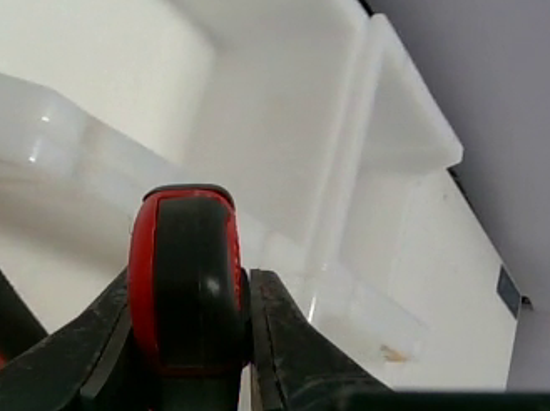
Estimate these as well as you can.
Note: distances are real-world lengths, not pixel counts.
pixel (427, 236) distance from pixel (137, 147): 0.43 meters.
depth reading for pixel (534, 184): 0.62 meters.
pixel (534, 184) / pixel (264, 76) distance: 0.40 meters.
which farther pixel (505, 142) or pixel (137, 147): Pixel (505, 142).
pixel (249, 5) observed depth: 0.29 meters.
